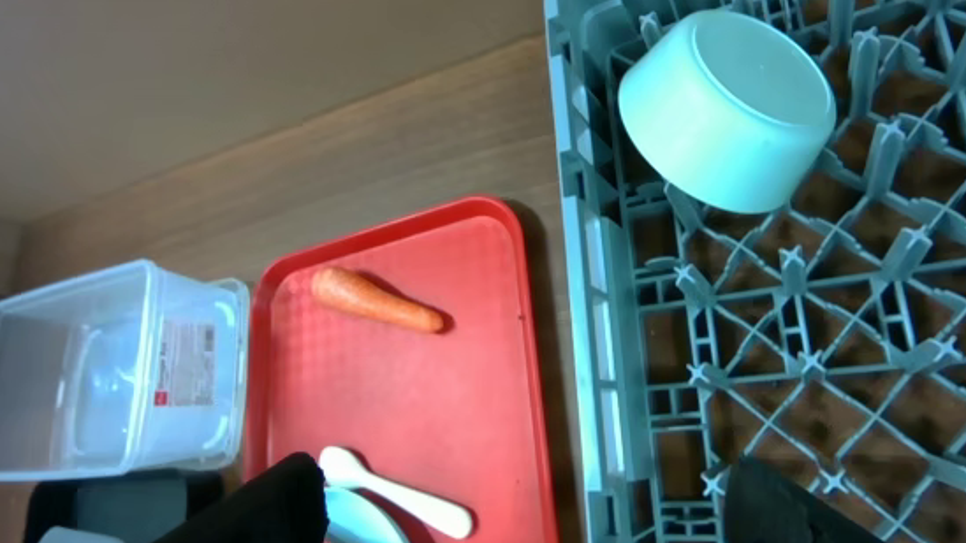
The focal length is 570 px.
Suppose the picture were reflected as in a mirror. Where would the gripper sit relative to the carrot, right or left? Left
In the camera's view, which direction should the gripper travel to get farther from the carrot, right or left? Right
